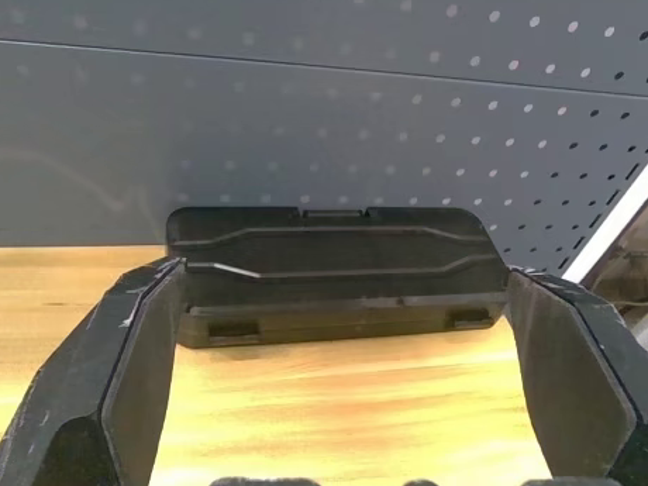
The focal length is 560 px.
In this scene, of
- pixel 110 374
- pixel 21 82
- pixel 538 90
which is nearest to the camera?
pixel 110 374

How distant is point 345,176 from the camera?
341 millimetres

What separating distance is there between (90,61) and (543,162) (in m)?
0.28

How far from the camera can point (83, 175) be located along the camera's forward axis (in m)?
0.29

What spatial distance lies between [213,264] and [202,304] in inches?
1.05

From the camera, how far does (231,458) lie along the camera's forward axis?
0.906 ft

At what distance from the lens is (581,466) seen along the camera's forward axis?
9.0cm

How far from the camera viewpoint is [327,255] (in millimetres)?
335

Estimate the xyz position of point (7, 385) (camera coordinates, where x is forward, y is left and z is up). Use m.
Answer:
(0.273, 0.159, -0.072)

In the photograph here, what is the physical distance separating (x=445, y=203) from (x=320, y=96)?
127 mm

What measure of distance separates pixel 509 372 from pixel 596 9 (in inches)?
8.60

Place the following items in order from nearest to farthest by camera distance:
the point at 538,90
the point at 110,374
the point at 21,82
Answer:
the point at 110,374 < the point at 21,82 < the point at 538,90

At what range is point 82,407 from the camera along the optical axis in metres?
0.07

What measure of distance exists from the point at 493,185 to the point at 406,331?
0.12 m

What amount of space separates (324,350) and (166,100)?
0.554ft

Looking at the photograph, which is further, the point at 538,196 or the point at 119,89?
the point at 538,196

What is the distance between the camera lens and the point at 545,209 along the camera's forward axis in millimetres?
407

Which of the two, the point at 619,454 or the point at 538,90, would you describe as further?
the point at 538,90

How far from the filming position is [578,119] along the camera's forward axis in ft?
1.15

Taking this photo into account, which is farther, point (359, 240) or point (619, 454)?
point (359, 240)

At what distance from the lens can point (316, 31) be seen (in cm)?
26.9

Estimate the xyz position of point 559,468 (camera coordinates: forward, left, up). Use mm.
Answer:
(97, -41, -39)

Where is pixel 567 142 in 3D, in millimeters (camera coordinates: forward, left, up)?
(364, -156, 64)
